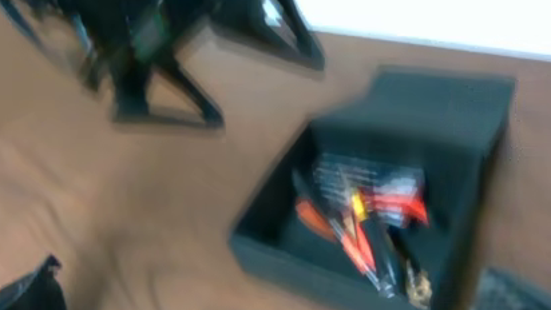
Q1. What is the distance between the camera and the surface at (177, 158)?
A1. about 0.662 meters

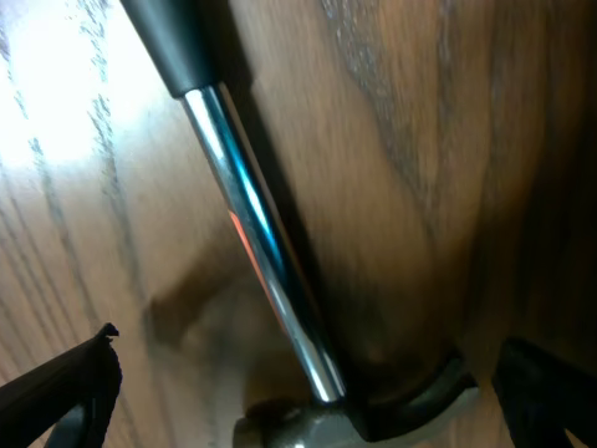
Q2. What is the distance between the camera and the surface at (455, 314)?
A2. about 0.104 meters

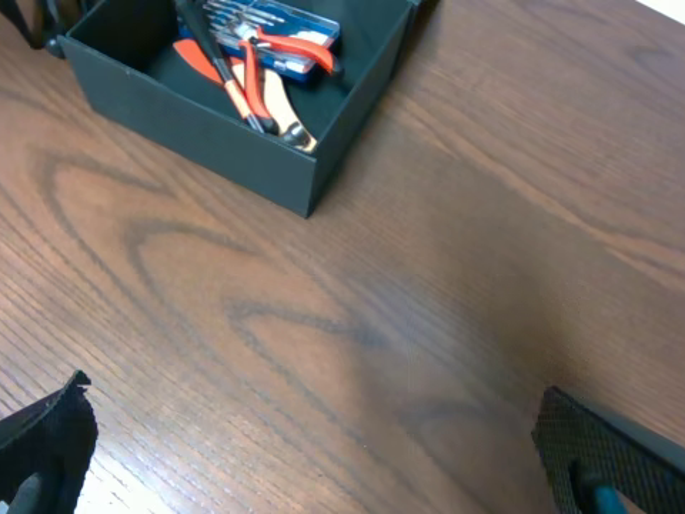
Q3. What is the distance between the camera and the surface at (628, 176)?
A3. about 0.439 meters

